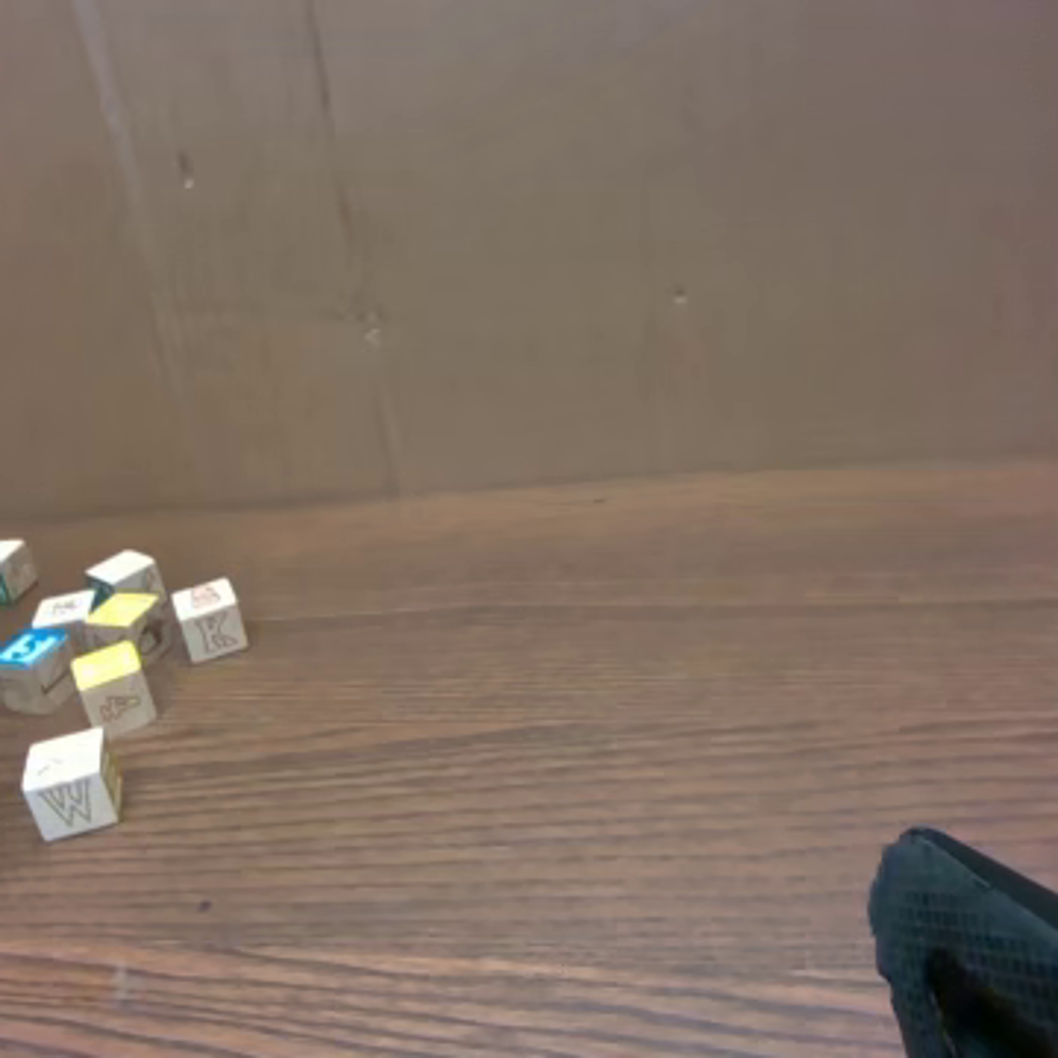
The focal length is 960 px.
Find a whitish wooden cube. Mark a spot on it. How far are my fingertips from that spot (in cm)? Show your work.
Where the fingertips would meet: pixel (418, 875), depth ≈ 9.5 cm
Whitish wooden cube: pixel (72, 780), depth ≈ 37.9 cm
Forward = object depth − fingertip depth = 37.9 − 9.5 = 28.4 cm
Right of the fingertips ≈ -13.9 cm
Down from the fingertips ≈ 6.7 cm
Straight-line distance = √(forward² + right² + down²) = √(28.4² + (-13.9)² + 6.7²) = 32.3 cm
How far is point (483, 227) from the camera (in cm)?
57.5
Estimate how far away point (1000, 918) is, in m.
0.08
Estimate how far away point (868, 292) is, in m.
0.55
